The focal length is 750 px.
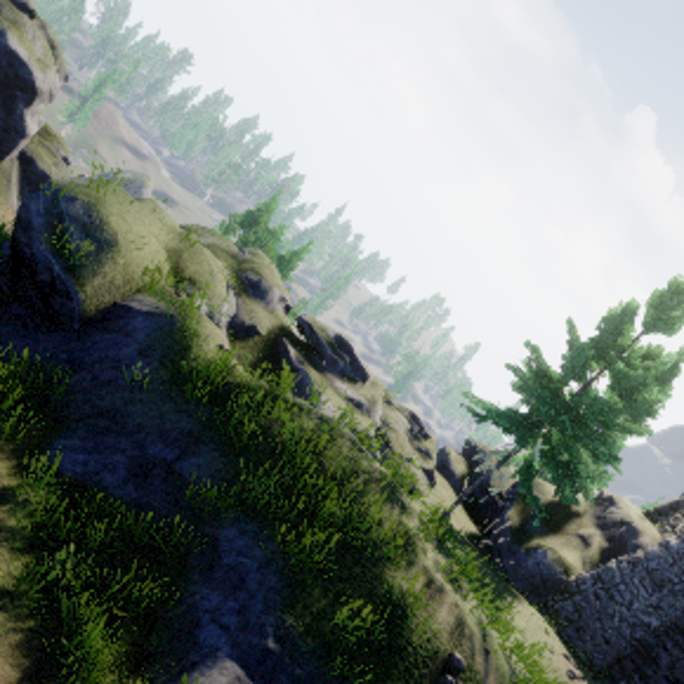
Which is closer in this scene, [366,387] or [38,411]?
[38,411]

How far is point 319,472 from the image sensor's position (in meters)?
13.1

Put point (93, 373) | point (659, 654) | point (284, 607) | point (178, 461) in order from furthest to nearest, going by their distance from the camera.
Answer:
1. point (659, 654)
2. point (93, 373)
3. point (178, 461)
4. point (284, 607)

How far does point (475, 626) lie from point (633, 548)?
19623 mm

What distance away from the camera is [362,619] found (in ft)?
35.3

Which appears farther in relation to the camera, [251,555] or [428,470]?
[428,470]

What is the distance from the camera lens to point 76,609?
29.8 feet

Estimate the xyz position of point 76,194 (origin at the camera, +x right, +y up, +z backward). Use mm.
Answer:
(-5652, 3113, -16550)

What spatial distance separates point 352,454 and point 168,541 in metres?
4.12

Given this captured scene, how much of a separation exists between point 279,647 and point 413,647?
2.15 meters

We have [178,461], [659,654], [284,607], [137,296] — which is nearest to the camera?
[284,607]

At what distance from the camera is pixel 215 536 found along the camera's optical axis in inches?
443

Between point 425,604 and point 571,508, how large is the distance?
24262mm

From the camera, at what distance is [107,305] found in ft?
52.9

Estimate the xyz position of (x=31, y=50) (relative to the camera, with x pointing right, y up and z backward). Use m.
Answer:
(-12.02, 11.27, -30.39)

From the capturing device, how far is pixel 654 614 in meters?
26.1

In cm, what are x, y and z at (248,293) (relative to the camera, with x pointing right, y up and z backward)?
(-307, 155, -2549)

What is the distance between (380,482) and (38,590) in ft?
21.1

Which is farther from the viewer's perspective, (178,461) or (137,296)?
(137,296)

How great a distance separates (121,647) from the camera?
9.24 m

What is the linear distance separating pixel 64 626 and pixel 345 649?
367 cm

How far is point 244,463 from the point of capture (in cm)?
1268

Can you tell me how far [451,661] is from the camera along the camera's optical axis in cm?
1095
